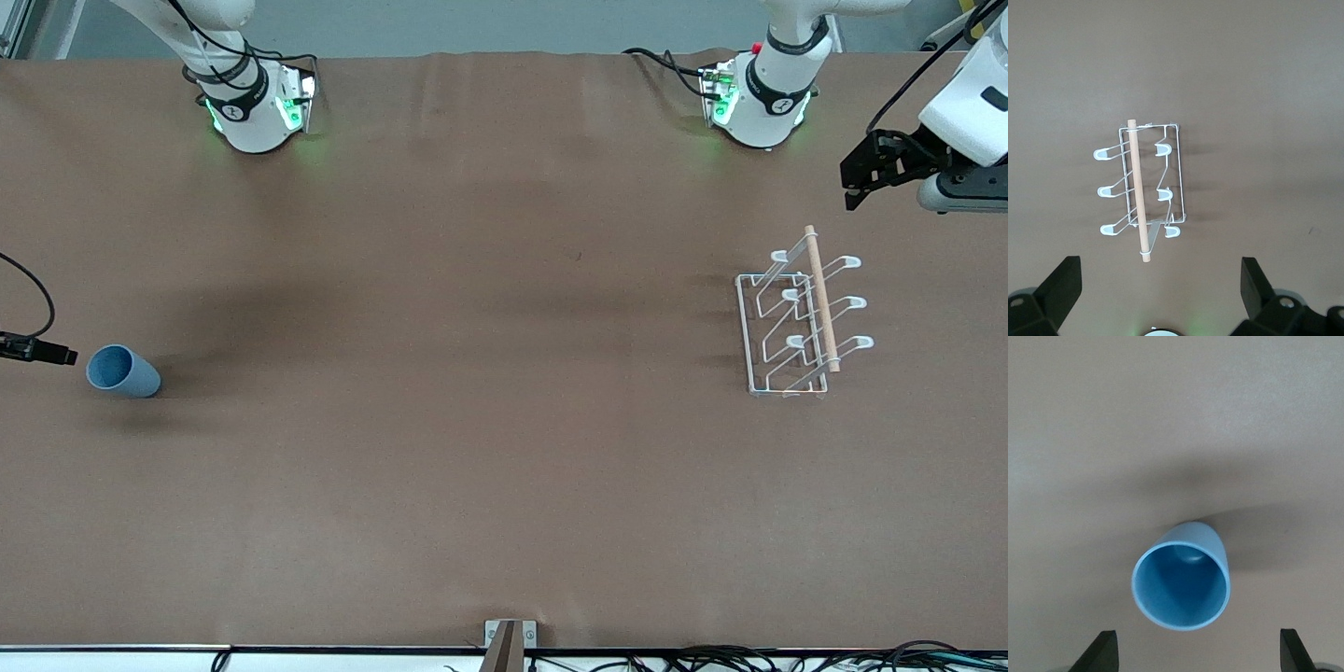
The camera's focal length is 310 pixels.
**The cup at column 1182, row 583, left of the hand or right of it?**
left

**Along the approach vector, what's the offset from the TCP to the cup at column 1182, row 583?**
15.0 cm

